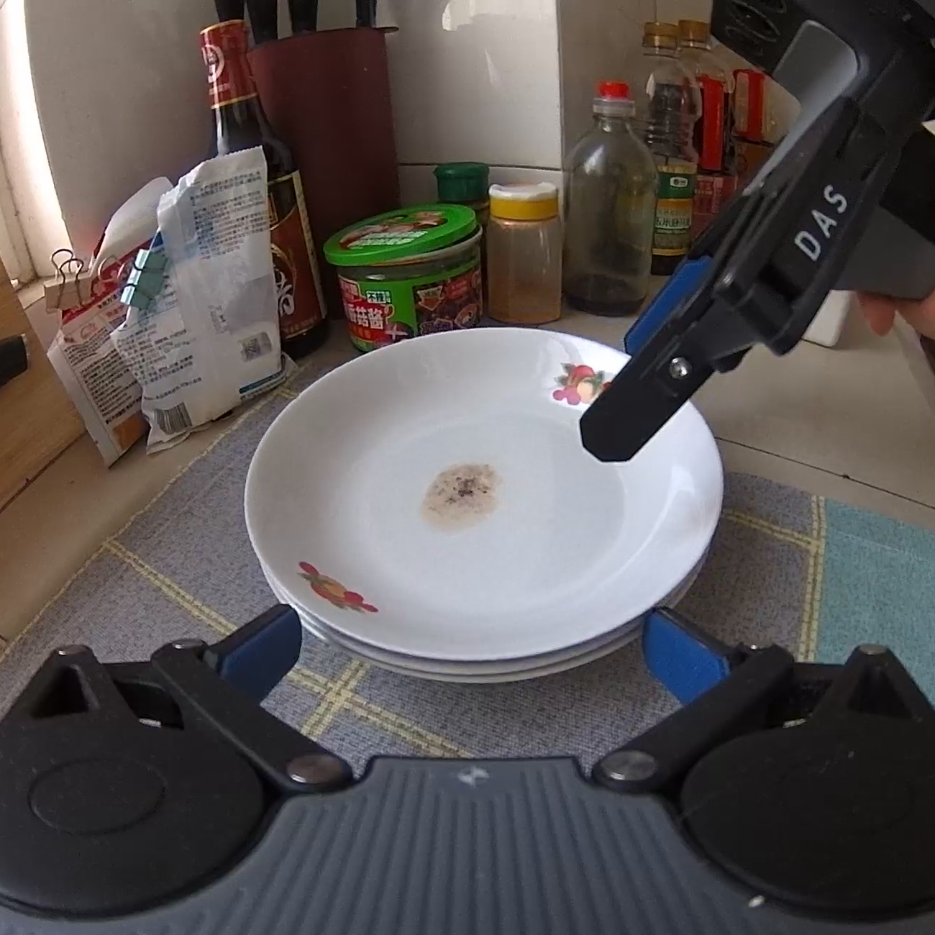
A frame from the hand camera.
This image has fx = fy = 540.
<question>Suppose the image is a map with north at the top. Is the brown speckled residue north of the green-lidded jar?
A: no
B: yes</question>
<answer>A: no</answer>
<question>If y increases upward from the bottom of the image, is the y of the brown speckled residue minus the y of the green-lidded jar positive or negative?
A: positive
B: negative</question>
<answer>B: negative</answer>
